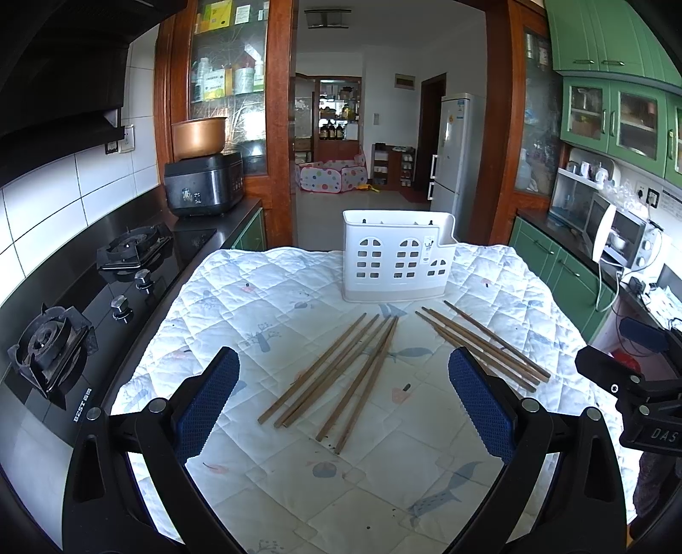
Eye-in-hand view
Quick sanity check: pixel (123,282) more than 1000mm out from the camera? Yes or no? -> No.
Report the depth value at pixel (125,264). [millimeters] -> 550
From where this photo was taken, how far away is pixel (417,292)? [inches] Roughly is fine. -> 18
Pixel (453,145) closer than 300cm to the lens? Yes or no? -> Yes.
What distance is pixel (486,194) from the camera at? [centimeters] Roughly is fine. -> 133
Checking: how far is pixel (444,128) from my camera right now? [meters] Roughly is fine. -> 1.96
